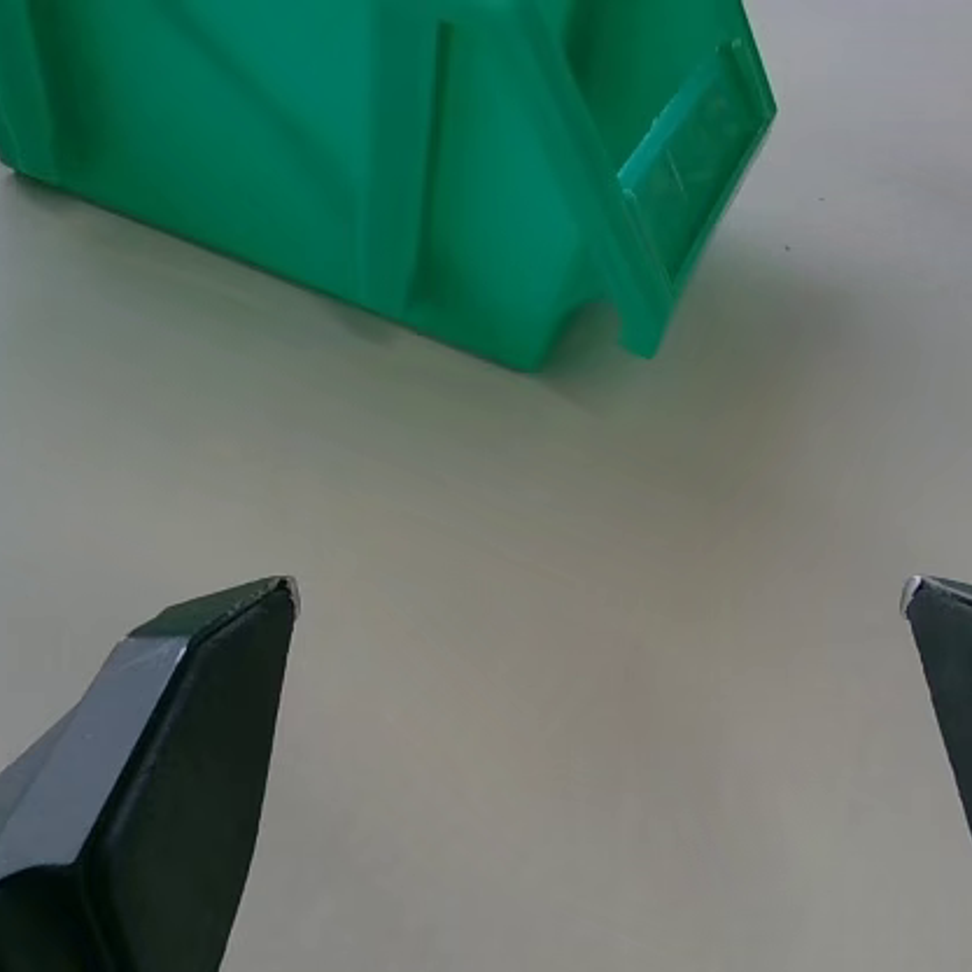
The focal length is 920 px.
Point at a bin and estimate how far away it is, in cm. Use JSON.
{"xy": [369, 162], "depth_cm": 17.5}
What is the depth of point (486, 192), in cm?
17.4
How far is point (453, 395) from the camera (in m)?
0.197
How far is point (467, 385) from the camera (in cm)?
20.0
